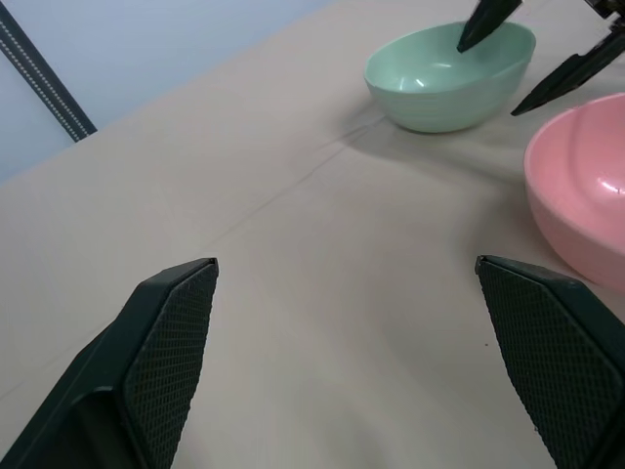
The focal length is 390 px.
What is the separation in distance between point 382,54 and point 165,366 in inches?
15.24

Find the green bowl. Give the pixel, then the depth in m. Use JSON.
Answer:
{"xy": [452, 76], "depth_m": 0.373}

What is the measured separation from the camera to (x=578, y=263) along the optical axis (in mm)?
192

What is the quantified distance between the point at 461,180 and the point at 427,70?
0.524 feet

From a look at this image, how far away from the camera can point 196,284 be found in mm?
85

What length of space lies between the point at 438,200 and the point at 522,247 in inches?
2.72

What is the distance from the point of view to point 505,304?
88mm

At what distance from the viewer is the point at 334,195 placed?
31.8cm

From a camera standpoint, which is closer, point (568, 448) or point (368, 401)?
point (568, 448)

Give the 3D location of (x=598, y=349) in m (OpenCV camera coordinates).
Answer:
(0.045, 0.018, 0.060)

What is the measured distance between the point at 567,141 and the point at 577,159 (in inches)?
0.55

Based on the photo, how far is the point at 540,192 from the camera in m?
0.20

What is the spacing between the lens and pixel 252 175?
377mm

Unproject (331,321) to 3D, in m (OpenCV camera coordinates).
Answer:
(0.011, 0.050, 0.226)

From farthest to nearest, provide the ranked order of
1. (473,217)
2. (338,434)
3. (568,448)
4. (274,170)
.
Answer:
(274,170) > (473,217) > (338,434) > (568,448)

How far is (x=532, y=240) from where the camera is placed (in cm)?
22.3

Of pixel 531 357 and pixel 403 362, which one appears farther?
pixel 403 362

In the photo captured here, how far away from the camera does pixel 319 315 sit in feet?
0.76
